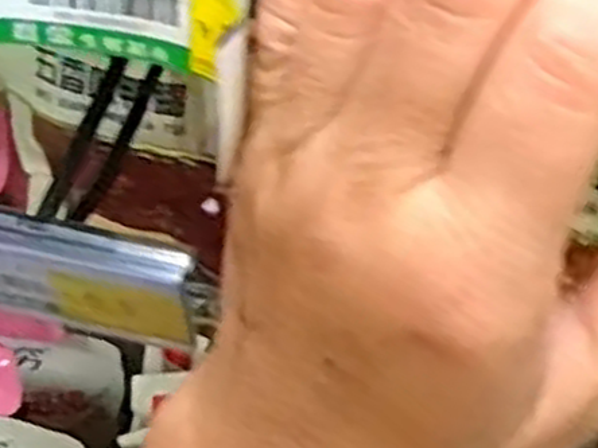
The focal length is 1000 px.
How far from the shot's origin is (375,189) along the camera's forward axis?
160 millimetres

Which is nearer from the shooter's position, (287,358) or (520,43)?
(520,43)

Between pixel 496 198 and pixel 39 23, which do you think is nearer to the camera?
pixel 496 198

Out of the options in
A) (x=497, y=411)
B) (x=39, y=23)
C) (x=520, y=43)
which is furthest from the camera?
(x=39, y=23)

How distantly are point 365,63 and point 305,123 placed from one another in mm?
17

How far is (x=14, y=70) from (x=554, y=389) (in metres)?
0.289

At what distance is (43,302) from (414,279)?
0.469 feet

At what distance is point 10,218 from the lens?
0.792 feet

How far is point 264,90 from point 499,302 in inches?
2.34

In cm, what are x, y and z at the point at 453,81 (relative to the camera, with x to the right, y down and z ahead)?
(2.3, -2.1, 15.2)

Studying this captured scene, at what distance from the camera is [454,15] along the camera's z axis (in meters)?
0.148

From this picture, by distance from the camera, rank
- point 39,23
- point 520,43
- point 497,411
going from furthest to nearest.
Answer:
1. point 39,23
2. point 497,411
3. point 520,43

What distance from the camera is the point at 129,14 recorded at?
0.204 metres

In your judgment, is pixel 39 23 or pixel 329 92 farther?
pixel 39 23

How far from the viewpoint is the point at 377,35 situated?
15.8 cm

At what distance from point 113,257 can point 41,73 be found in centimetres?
16.9

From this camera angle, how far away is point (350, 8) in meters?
0.160

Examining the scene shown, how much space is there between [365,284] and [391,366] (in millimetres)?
15

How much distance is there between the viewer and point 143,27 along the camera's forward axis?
0.207 meters

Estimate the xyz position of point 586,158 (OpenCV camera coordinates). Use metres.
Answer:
(0.043, -0.010, 0.149)

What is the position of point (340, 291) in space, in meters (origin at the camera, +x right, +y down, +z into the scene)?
(0.007, 0.011, 0.165)

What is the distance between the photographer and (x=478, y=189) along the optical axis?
0.498 ft

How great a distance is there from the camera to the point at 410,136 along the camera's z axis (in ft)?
0.514
